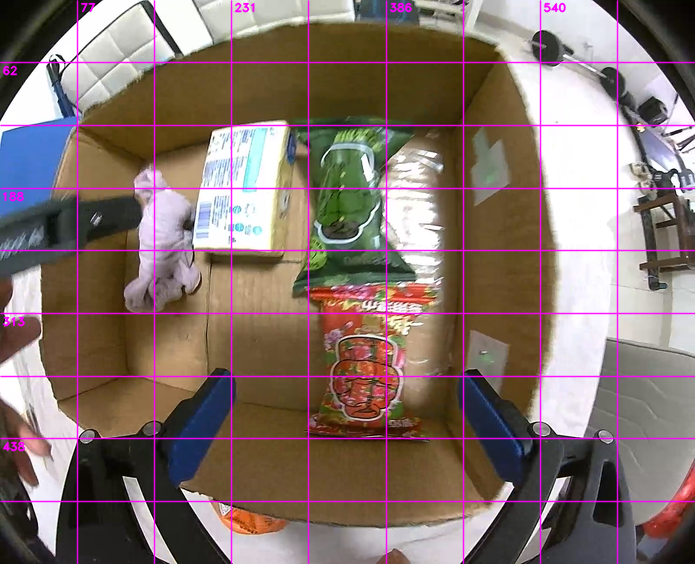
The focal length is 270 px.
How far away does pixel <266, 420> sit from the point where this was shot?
roughly 6.9 inches

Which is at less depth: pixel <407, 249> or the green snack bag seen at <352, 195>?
the green snack bag seen at <352, 195>

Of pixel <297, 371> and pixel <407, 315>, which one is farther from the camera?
pixel <297, 371>

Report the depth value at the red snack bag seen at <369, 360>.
roughly 6.3 inches

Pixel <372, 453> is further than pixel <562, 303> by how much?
roughly 2.6 inches

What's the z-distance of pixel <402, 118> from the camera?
roughly 6.3 inches

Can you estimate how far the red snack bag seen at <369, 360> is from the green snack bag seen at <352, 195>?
roughly 3.9 inches

